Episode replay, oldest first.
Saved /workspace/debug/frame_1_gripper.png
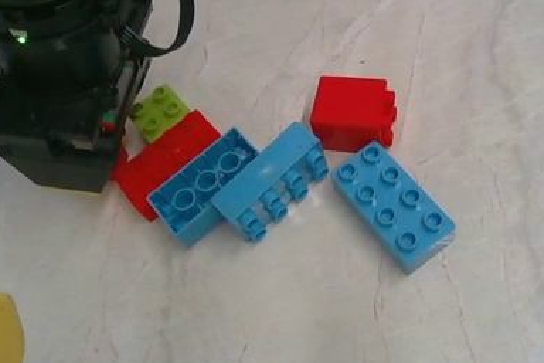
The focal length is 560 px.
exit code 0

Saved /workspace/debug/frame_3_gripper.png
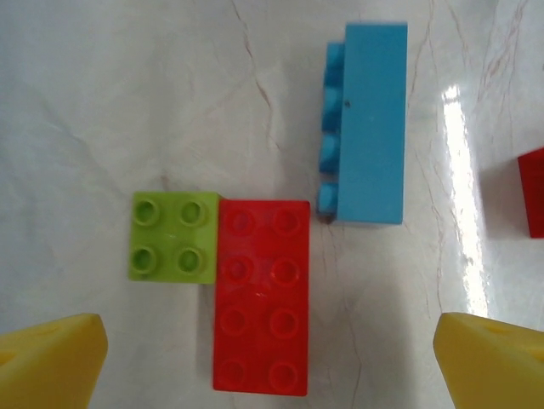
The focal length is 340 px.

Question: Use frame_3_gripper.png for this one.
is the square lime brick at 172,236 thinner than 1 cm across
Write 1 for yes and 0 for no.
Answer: 0

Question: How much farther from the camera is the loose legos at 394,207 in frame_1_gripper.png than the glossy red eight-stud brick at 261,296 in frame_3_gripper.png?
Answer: 16.8 cm

